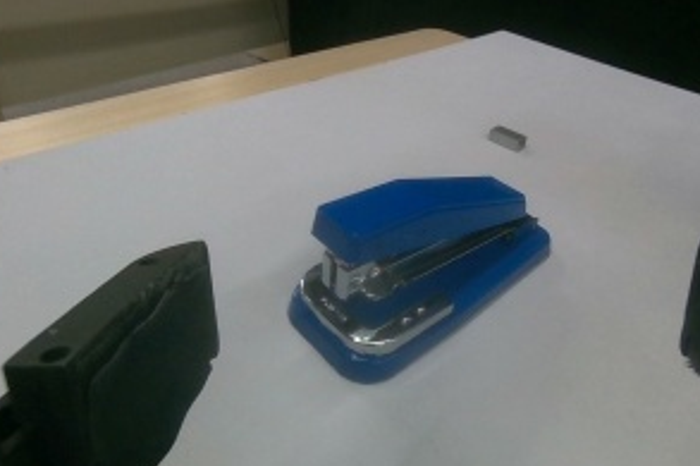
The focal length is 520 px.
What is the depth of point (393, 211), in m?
0.194
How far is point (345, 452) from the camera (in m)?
0.175
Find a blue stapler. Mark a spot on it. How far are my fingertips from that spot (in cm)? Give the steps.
Where the fingertips would meet: at (438, 264), depth ≈ 11.4 cm
Blue stapler: at (433, 242), depth ≈ 20.9 cm
Ahead = object depth − fingertip depth = 20.9 − 11.4 = 9.5 cm
Right of the fingertips ≈ 0.6 cm
Down from the fingertips ≈ -0.2 cm
Straight-line distance = √(ahead² + right² + down²) = √(9.5² + 0.6² + (-0.2)²) = 9.5 cm
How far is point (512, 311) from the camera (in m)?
0.236
